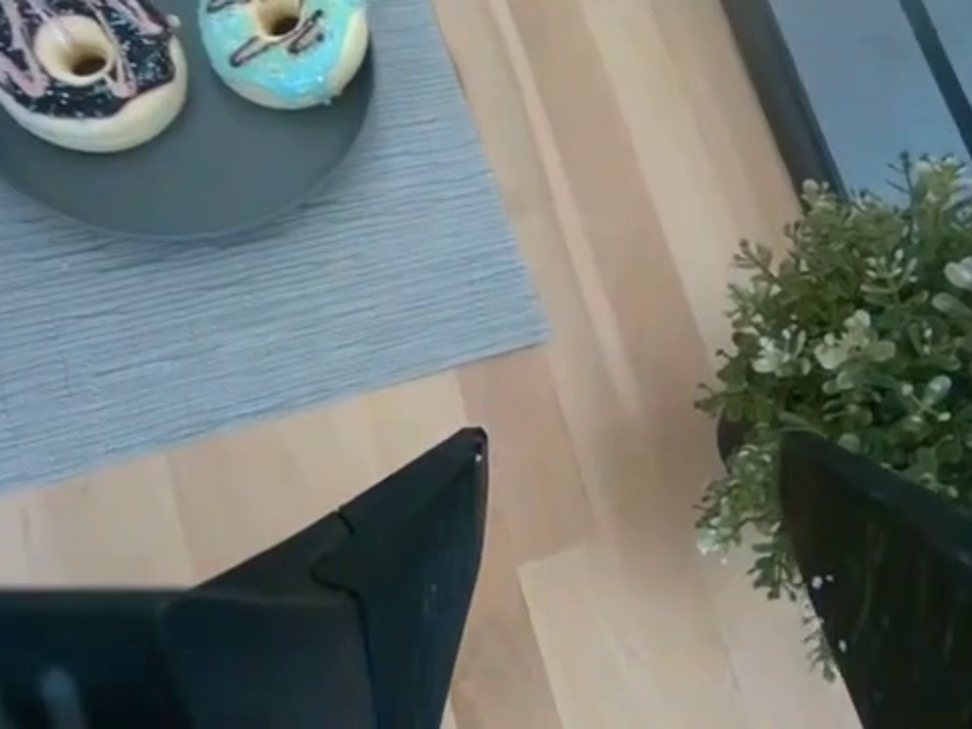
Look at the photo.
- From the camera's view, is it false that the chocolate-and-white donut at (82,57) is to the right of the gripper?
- yes
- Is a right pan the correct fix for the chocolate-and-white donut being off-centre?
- no
